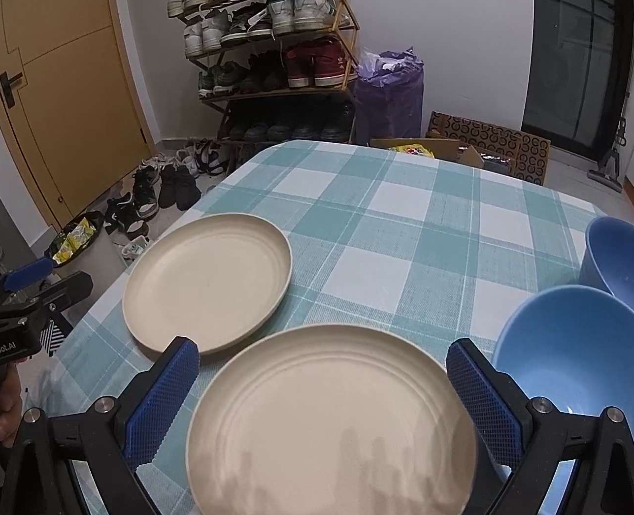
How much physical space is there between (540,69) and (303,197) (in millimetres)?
1698

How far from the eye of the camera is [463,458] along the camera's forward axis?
0.487ft

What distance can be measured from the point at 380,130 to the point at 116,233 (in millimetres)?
1217

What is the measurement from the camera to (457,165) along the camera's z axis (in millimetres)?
456

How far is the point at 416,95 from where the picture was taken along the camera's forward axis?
33.57 inches

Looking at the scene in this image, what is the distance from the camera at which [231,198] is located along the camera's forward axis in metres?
0.45

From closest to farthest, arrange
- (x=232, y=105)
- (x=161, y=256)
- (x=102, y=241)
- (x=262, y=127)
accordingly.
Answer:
(x=161, y=256)
(x=102, y=241)
(x=262, y=127)
(x=232, y=105)

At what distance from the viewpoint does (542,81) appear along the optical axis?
1.11 m

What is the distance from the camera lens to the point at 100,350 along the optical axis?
264mm

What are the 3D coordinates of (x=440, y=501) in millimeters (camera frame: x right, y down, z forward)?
(80, 160, 136)

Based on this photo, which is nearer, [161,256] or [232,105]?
[161,256]

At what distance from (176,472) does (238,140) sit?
1263 millimetres

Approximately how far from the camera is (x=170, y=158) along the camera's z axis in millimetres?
1602

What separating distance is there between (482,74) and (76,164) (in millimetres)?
2121

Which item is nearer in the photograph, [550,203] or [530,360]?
[530,360]

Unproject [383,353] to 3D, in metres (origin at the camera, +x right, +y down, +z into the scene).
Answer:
(0.052, 0.075, 0.226)

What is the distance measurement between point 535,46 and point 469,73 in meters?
0.79

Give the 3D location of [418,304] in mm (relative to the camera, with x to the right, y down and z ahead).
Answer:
(97, 45, 277)

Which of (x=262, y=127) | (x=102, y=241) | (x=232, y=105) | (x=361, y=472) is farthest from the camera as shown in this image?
(x=232, y=105)

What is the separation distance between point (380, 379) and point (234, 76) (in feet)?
3.95

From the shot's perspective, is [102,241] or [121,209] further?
[121,209]

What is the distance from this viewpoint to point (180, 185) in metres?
1.28

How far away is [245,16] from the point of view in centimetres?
82.5
